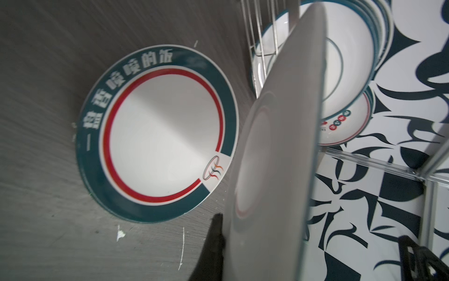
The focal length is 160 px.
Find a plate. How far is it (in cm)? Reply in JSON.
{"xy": [158, 132], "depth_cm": 17.9}
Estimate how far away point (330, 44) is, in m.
0.23
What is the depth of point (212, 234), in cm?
7.4
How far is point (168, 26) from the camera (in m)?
0.18
